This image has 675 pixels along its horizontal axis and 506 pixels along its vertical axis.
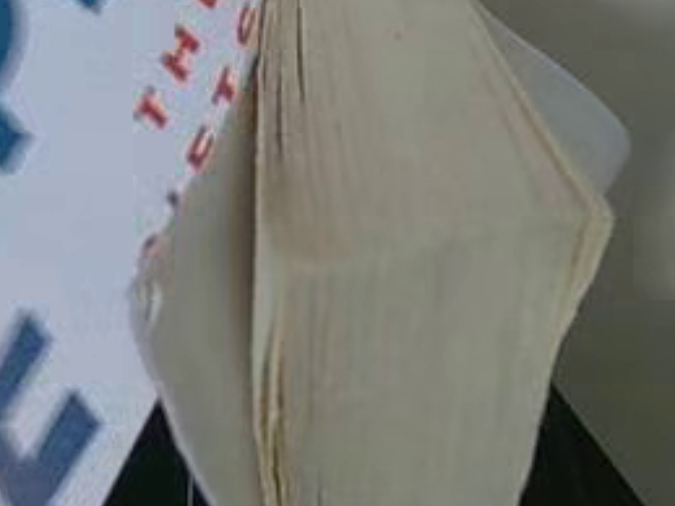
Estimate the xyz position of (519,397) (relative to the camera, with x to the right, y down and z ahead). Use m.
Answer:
(0.011, 0.009, 0.065)

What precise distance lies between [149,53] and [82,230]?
2.5 cm

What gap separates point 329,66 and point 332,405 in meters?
0.025

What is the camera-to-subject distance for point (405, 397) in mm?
61

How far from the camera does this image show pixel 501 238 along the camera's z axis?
0.061 metres

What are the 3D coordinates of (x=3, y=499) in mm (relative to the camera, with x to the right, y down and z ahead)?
(-45, 33, 143)

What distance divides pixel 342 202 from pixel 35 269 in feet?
0.297

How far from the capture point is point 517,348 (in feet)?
0.210

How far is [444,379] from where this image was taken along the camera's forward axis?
63 millimetres

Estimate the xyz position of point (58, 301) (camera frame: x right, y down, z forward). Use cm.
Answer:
(-3.7, 0.6, 13.8)

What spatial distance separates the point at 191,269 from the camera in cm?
6.5

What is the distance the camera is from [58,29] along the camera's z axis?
14.1 centimetres

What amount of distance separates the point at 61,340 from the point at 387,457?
0.083 m

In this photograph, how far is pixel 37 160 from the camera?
0.143 m

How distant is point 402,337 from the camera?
0.061 m

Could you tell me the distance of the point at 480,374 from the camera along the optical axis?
0.209ft
